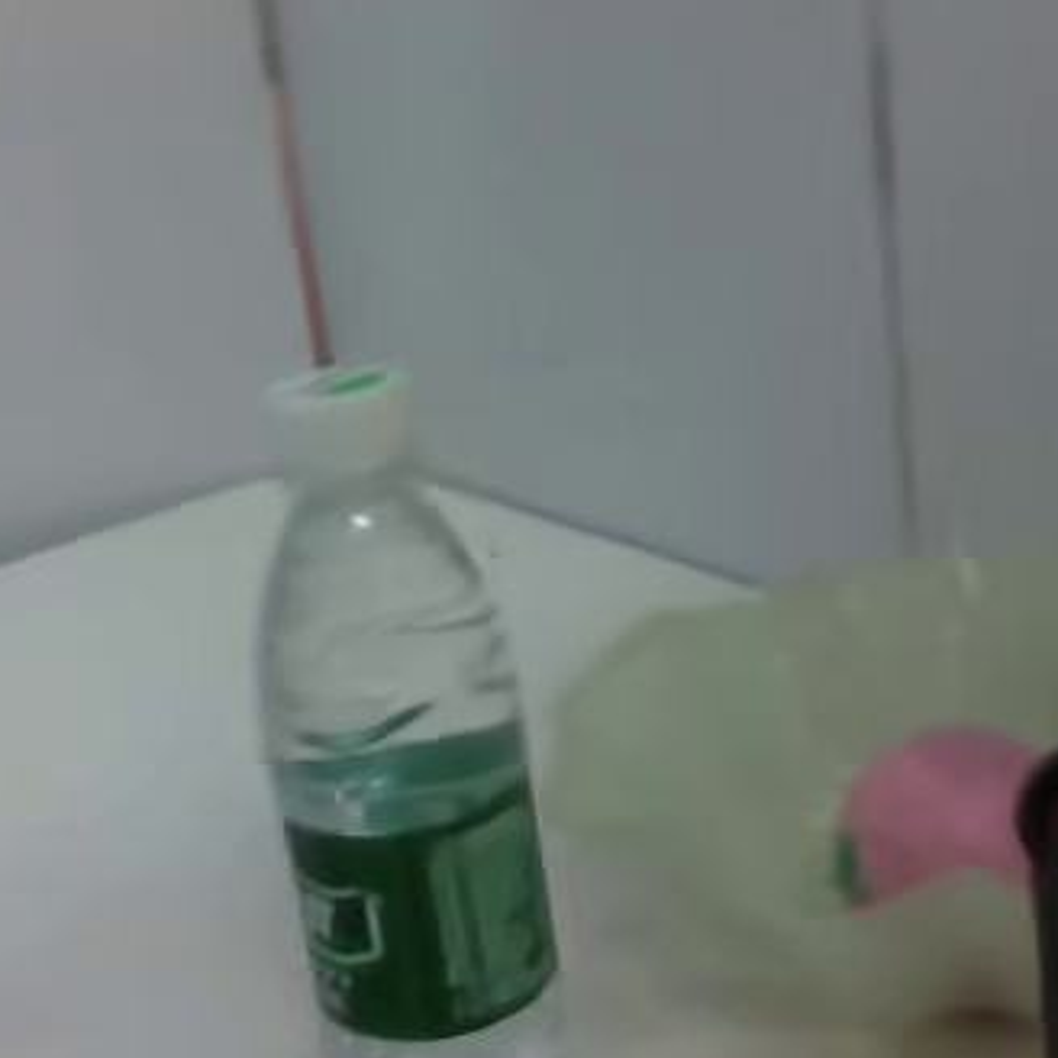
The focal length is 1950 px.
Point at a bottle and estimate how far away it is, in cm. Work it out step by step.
Pixel: (395, 740)
Edges: (272, 770), (524, 732)
Size in pixels = √((524 − 272)² + (770 − 732)²) = 255 px
Actual size ≈ 5.7 cm
Distance from the camera = focal length × actual size / size in pixels = 1950 × 5.7 / 255 = 43.6 cm
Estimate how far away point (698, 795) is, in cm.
54.3
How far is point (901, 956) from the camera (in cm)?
43.0
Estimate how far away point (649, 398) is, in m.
0.759
